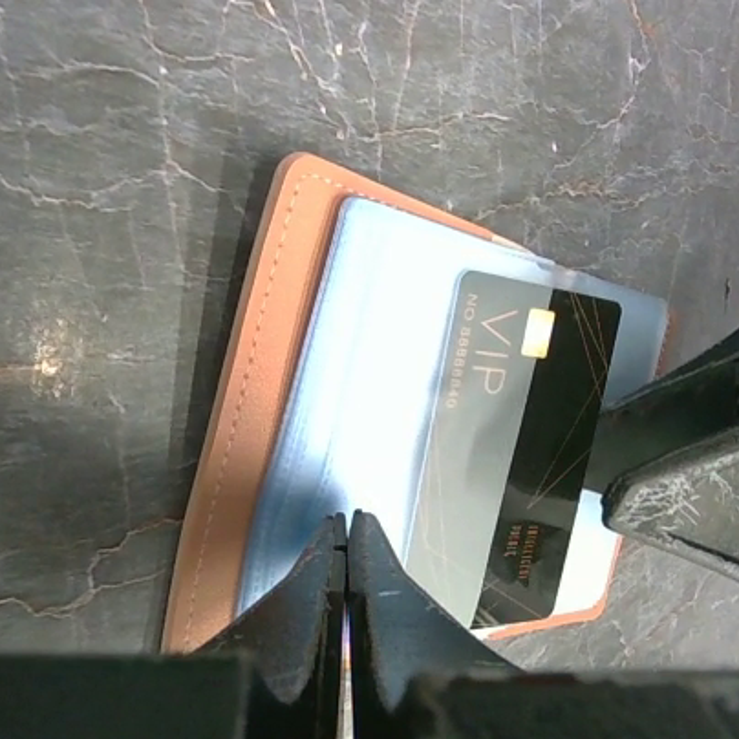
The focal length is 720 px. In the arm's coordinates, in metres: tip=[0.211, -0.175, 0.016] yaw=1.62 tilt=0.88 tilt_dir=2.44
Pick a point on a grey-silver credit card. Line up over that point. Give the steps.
Grey-silver credit card: pixel (529, 346)
Going straight down, the gripper lands at: (317, 522)
Error right in the picture: about 0.048 m
Error up in the picture: about 0.036 m
Picture right, in the arm's axes = (cos(yaw), sin(yaw)) = (cos(1.62), sin(1.62)) = (-0.049, 0.999)
Picture up, in the arm's axes = (-sin(yaw), cos(yaw)) = (-0.999, -0.049)
Move = error right * picture right + error up * picture up = 0.048 * (-0.049, 0.999) + 0.036 * (-0.999, -0.049) = (-0.038, 0.046) m
New position = tip + move = (0.211, -0.175) + (-0.038, 0.046) = (0.173, -0.129) m
Length of the move = sqrt((-0.038)^2 + 0.046^2) = 0.060 m
Already lined up (within 0.02 m)? 0.060 >= 0.02, so no
